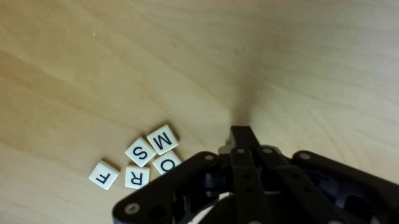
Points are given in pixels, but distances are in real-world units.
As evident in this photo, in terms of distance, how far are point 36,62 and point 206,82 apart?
0.405 feet

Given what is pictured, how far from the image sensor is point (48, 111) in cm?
17.4

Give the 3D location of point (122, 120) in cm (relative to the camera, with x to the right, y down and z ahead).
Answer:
(-6.0, 0.5, 17.4)

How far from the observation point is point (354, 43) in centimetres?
15.4

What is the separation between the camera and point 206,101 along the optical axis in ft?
0.55

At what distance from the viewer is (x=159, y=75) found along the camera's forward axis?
0.16 meters

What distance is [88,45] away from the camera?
16.1 centimetres

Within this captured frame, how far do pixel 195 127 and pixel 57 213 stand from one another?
0.14m

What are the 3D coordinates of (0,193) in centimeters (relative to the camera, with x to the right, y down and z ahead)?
(-17.1, 6.9, 19.5)

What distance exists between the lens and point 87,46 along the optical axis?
16.1 centimetres

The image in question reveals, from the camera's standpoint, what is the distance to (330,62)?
0.517 feet

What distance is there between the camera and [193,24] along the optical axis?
15.5 centimetres

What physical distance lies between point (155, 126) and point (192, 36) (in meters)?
0.07

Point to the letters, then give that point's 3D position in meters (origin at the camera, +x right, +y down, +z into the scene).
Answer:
(141, 152), at (-0.046, 0.030, 0.175)

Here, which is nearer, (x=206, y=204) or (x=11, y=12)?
(x=206, y=204)

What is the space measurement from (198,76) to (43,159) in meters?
0.14

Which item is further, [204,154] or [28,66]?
[28,66]

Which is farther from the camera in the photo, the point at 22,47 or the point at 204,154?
the point at 22,47
